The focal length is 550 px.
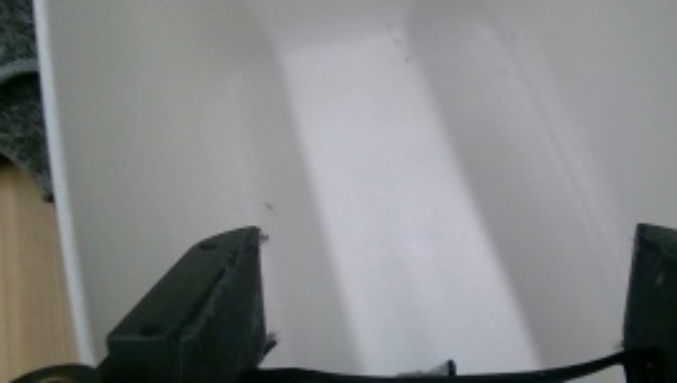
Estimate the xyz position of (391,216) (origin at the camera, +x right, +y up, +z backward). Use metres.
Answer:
(0.025, -0.012, -0.256)

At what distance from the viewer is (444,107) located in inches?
10.97

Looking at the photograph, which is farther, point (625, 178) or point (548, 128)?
point (548, 128)

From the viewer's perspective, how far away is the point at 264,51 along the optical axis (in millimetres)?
287

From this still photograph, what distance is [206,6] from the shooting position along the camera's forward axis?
0.246 m

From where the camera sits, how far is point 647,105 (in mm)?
223

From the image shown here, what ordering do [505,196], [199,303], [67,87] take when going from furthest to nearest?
[505,196] > [67,87] > [199,303]

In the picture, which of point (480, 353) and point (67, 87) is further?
point (480, 353)

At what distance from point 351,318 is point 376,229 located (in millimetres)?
43

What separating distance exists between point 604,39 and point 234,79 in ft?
0.576

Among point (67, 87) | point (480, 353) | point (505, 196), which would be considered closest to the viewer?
point (67, 87)

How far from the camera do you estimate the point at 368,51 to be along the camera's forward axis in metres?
0.293

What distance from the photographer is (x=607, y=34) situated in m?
0.234

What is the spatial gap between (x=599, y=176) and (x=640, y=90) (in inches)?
1.73

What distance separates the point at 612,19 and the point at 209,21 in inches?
6.91

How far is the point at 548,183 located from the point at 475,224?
4.3 centimetres

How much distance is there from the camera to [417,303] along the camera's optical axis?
239 millimetres

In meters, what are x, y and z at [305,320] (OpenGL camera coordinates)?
(-0.014, -0.056, -0.237)

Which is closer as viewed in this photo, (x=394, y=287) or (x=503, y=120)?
(x=394, y=287)

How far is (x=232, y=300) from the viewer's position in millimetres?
84

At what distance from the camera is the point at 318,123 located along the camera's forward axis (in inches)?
10.90

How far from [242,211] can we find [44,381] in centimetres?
19.3

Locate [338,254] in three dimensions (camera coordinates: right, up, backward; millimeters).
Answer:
(1, -29, -249)
